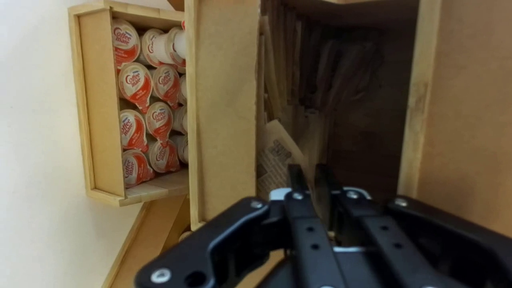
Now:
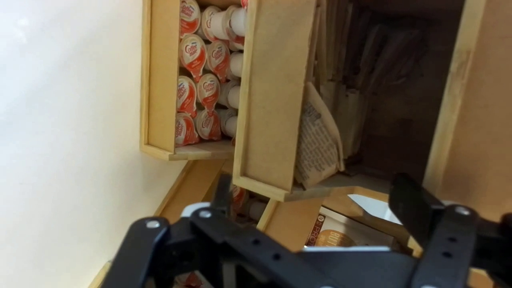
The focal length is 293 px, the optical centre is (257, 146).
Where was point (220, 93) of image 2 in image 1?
[173, 120]
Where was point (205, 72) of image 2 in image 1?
[152, 100]
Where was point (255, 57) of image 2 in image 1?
[200, 92]
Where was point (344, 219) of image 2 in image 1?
hidden
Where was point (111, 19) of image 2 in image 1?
[30, 57]
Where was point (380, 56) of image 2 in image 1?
[336, 72]
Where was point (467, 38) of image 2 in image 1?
[422, 70]
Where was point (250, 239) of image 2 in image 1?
on the gripper
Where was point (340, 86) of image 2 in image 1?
[298, 108]
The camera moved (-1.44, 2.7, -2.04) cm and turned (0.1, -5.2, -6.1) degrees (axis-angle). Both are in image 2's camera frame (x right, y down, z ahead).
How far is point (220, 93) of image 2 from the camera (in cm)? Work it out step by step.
Same point in image 1: (173, 120)
Lens distortion: small
Corrected for the turn = (173, 120) rotated by (-0.1, 5.2, 6.1) degrees = (204, 114)
Shift in y = 114 - 93 = 21 px
Pixels from centre = 114 - 146 = -32 px
Depth = (focal length * move down - pixels from centre * move ahead) / shift = (293 * 2.7 - (-32) * (-2.04)) / 21 = (791.1 - 65.28) / 21 = 725.82 / 21 = 34.6 cm
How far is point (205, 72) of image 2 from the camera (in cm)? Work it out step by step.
Same point in image 1: (152, 100)
Lens distortion: small
Corrected for the turn = (152, 100) rotated by (-0.1, 5.2, 6.1) degrees = (186, 93)
Shift in y = 93 - 72 = 21 px
Pixels from centre = 93 - 146 = -53 px
Depth = (focal length * move down - pixels from centre * move ahead) / shift = (293 * 2.7 - (-53) * (-2.04)) / 21 = (791.1 - 108.12) / 21 = 682.98 / 21 = 32.5 cm
